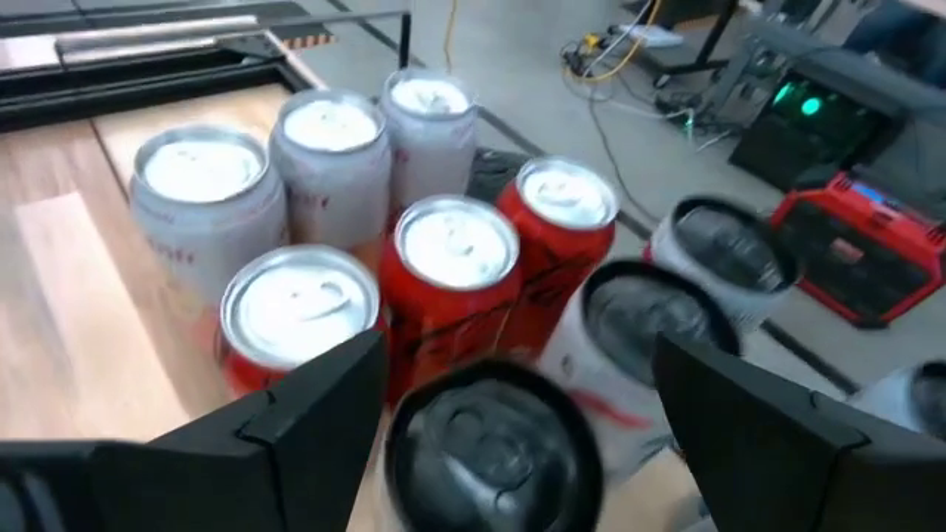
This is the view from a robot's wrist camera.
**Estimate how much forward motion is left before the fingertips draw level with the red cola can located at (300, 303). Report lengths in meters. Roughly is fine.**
About 0.06 meters, forward only.

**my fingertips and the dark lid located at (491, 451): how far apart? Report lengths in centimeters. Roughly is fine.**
approx 3 centimeters

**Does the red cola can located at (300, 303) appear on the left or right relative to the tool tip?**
That's left.

